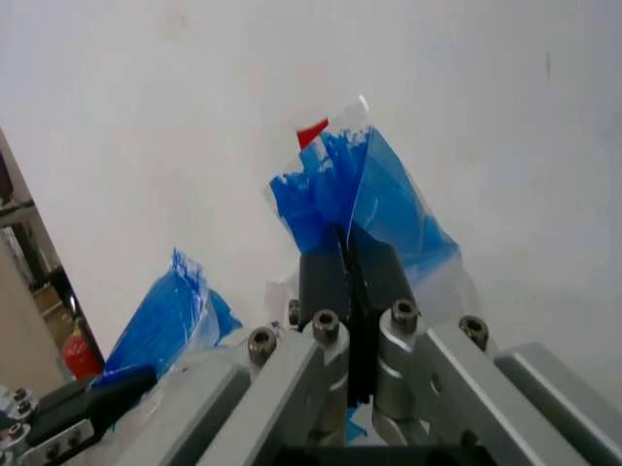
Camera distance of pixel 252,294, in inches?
23 in
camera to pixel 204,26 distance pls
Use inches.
18 in
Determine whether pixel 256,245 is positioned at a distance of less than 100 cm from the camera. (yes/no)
Yes
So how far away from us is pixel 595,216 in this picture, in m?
0.34 m
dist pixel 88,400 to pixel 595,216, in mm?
478 mm
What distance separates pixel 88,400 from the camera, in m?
0.18 m
